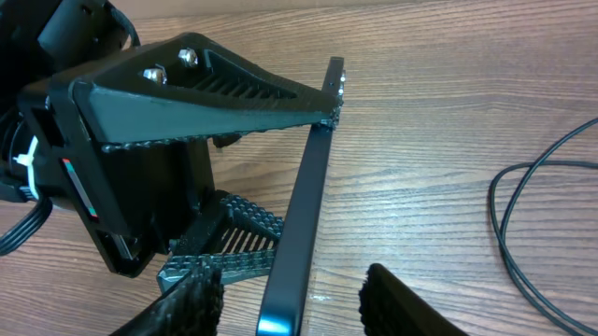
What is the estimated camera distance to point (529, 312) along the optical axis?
0.29 metres

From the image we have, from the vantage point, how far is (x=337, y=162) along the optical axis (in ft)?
1.23

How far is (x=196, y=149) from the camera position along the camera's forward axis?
164 mm

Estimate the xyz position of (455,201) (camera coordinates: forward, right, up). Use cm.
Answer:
(33.5, 17.7, -3.8)

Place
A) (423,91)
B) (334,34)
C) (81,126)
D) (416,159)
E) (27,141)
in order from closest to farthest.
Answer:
(81,126) → (27,141) → (416,159) → (423,91) → (334,34)

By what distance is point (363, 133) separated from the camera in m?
0.38

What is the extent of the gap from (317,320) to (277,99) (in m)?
0.29

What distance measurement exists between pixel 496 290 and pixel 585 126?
20.9 cm

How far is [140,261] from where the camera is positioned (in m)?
0.15

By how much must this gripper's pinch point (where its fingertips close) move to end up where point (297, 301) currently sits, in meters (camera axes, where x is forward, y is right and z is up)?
(-0.036, 0.000, 0.009)

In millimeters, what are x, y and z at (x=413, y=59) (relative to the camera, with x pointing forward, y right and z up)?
(401, 156, 143)

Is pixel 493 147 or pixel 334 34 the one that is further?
pixel 334 34

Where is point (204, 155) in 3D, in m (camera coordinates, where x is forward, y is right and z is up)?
(0.174, -0.053, 0.007)

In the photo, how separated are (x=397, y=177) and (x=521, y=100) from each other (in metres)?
0.18

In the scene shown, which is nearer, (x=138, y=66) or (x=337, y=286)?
(x=138, y=66)

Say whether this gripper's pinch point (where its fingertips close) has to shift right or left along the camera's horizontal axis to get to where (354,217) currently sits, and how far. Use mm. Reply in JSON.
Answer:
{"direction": "right", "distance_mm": 67}

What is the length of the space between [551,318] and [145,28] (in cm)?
66.7

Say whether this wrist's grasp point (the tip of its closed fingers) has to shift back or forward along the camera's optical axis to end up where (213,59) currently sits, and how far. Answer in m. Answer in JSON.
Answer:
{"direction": "forward", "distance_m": 0.020}

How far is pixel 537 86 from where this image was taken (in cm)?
35.9

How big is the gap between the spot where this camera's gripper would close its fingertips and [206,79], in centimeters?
7.7

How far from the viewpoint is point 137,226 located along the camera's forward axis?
0.13 meters

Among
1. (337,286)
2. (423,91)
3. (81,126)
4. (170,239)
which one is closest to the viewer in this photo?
(81,126)

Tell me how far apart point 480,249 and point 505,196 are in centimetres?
6.5

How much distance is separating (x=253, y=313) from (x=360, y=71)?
0.33 metres

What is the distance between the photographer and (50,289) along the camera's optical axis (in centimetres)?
38.8

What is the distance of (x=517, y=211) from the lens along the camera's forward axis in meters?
0.32
